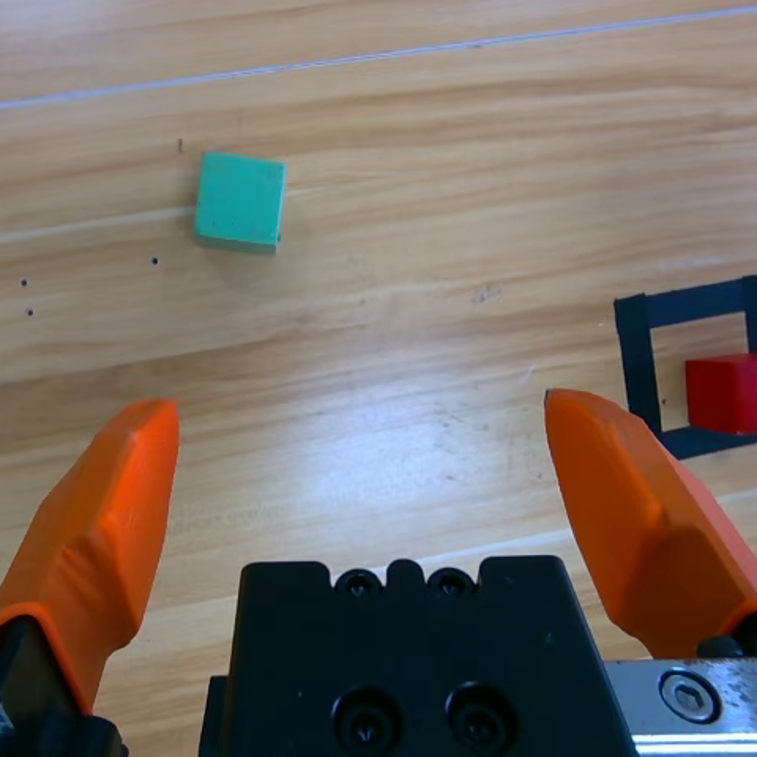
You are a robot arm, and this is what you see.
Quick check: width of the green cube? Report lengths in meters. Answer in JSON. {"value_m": 0.042}
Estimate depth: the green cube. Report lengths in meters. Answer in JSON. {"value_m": 0.297}
